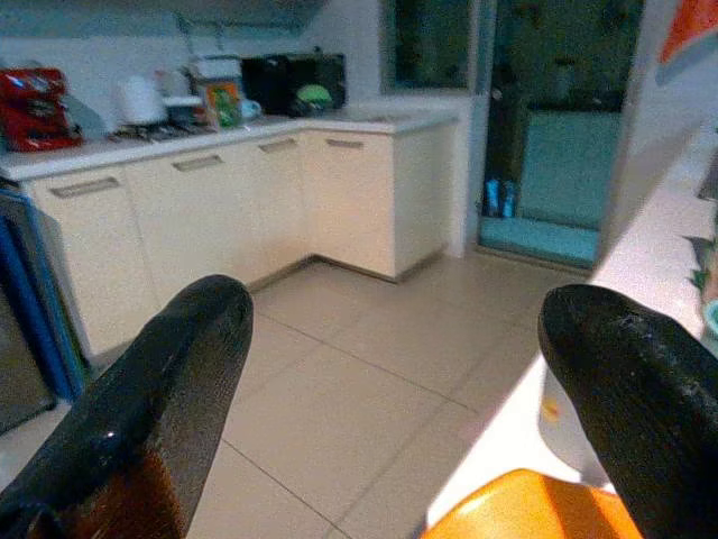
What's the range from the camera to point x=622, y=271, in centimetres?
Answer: I'd estimate 51.5 centimetres.
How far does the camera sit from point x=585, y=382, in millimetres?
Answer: Somewhere near 83 millimetres.
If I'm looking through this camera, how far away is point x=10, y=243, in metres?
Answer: Roughly 1.189 metres.
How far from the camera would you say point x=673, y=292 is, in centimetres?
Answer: I'd estimate 47.3 centimetres.
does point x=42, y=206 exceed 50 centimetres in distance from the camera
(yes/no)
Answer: yes
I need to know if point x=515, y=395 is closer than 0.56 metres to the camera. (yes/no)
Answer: yes
